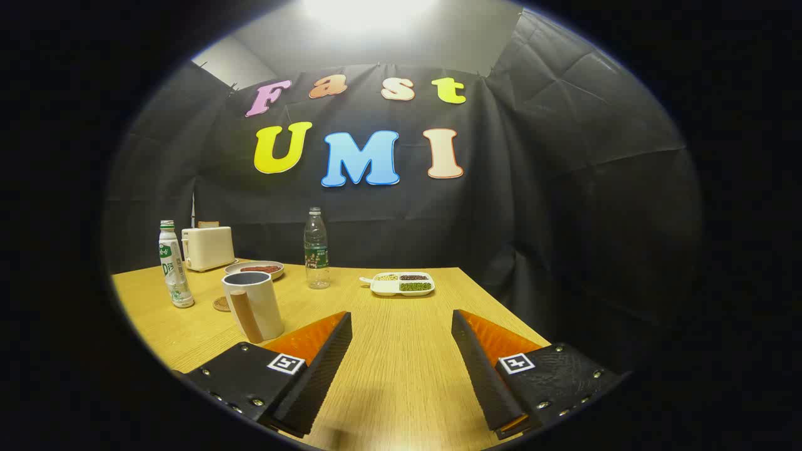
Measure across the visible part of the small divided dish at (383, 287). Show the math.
Physical size ≈ 16.2 cm
Edge pixels: (369, 284), (434, 284)
Size in pixels = 434 - 369 = 65 px
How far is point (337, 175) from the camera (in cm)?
84.2
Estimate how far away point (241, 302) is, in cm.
18.4
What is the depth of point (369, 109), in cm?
83.7
